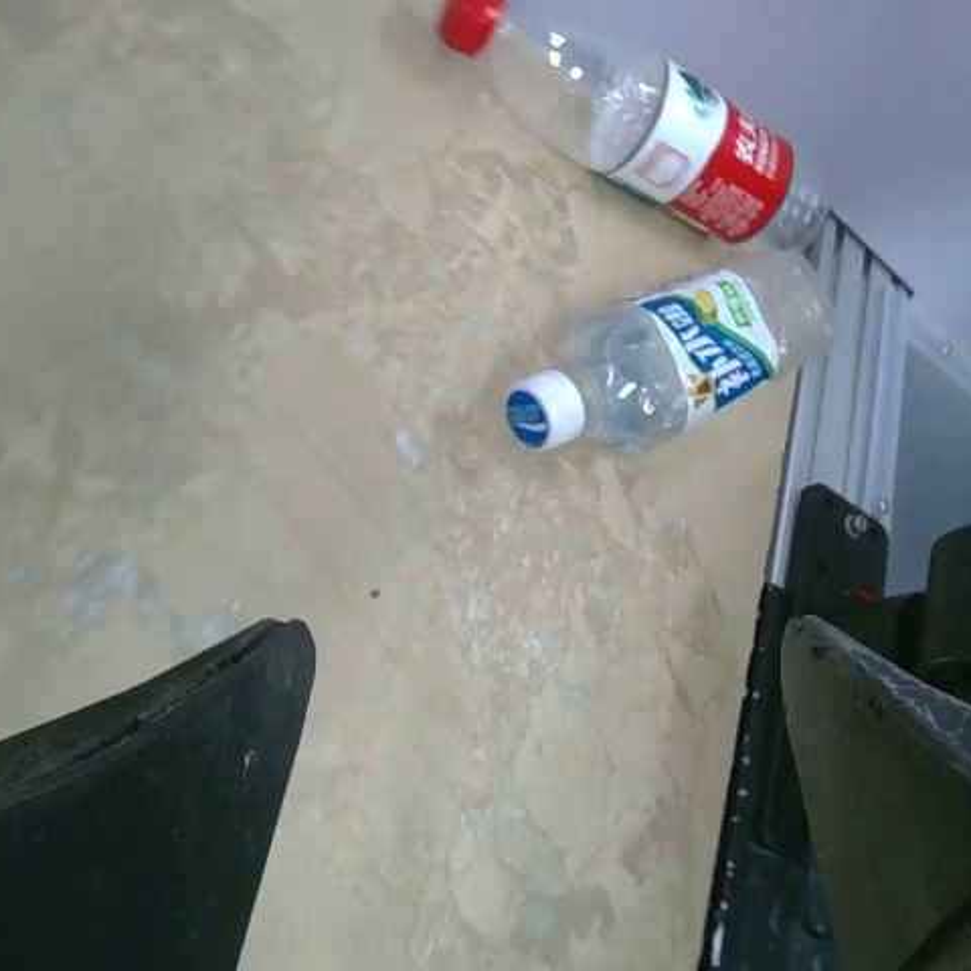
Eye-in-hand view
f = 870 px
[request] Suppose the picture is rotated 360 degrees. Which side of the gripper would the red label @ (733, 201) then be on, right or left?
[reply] right
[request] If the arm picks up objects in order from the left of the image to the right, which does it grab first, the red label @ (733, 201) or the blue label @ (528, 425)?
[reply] the blue label
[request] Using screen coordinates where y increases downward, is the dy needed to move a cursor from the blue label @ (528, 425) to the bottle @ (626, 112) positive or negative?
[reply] negative
